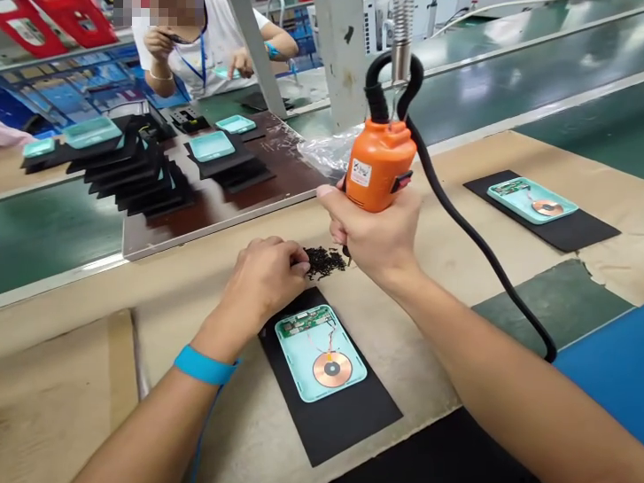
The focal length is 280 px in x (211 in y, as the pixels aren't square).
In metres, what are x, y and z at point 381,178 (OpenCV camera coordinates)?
(0.040, -0.058, 0.184)

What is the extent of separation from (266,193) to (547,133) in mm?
596

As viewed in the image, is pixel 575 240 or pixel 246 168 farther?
pixel 246 168

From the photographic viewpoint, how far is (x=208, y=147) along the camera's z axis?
1.710 feet

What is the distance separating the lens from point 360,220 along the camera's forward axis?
21.5 centimetres

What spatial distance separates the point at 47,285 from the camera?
0.487 metres

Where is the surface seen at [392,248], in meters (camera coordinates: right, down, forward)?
(0.058, 0.006, 0.231)

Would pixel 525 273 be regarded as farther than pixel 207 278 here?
No

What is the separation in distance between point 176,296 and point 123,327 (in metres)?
0.077

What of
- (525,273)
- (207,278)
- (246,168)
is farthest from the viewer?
(246,168)

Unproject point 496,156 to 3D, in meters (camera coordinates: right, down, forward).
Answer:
(0.332, -0.216, 0.499)

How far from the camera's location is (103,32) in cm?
243.3

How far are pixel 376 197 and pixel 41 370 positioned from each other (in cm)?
49.6

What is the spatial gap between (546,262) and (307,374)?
0.341 metres

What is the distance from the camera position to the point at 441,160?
0.519 meters

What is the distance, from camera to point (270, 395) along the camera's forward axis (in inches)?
12.36

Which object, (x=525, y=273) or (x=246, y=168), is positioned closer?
(x=525, y=273)

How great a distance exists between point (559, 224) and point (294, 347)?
1.364ft

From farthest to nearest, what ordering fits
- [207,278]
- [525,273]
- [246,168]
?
[246,168] > [207,278] > [525,273]

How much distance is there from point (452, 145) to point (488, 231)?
0.291 meters

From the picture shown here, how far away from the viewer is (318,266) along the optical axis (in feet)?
1.338

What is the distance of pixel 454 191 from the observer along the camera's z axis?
459mm

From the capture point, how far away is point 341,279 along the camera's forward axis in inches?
15.17
